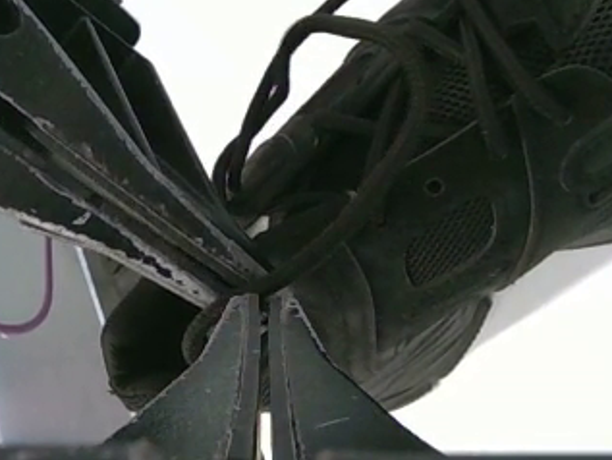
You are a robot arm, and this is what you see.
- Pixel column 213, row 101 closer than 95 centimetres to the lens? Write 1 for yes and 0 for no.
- 1
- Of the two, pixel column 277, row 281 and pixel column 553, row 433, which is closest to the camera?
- Pixel column 277, row 281.
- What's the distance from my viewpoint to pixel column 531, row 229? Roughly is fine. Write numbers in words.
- Eighteen centimetres.
